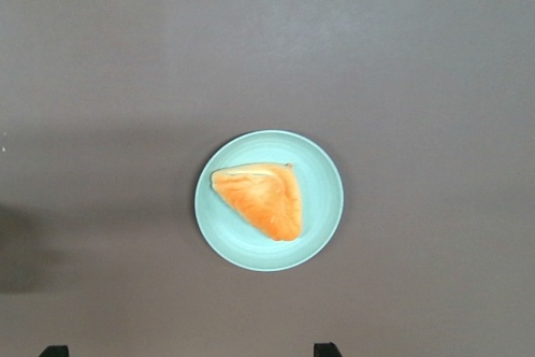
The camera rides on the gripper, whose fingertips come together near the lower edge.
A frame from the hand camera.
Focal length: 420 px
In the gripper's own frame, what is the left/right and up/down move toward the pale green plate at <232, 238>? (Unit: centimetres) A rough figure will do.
right 2 cm, down 6 cm

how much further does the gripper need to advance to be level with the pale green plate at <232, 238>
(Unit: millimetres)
around 426 mm

